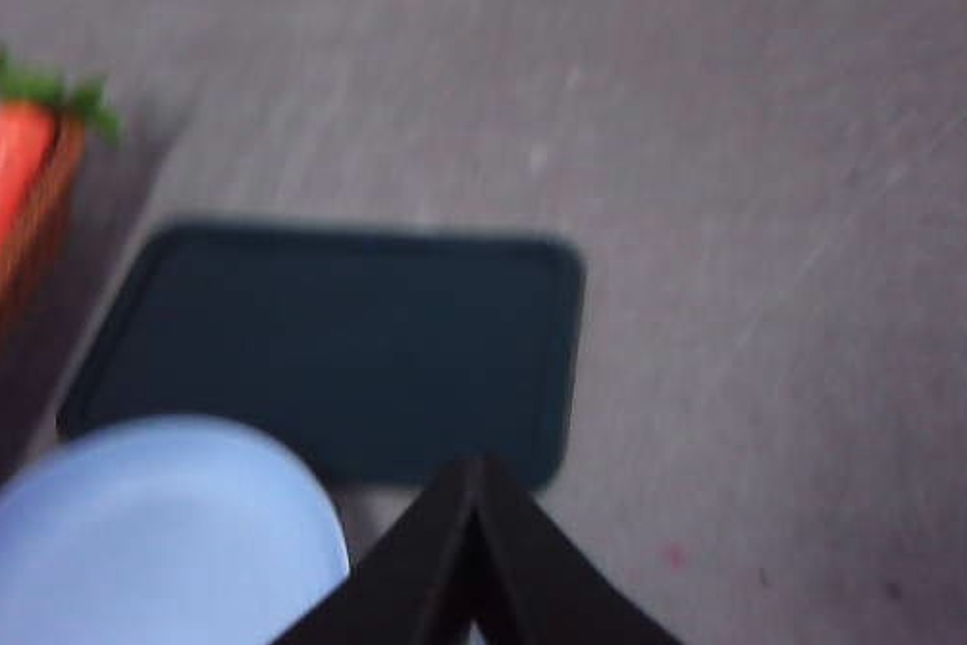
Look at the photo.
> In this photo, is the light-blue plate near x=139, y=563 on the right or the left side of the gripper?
left
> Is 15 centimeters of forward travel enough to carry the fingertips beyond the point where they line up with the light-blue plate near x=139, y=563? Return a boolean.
false
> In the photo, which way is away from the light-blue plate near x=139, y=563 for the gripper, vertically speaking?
up
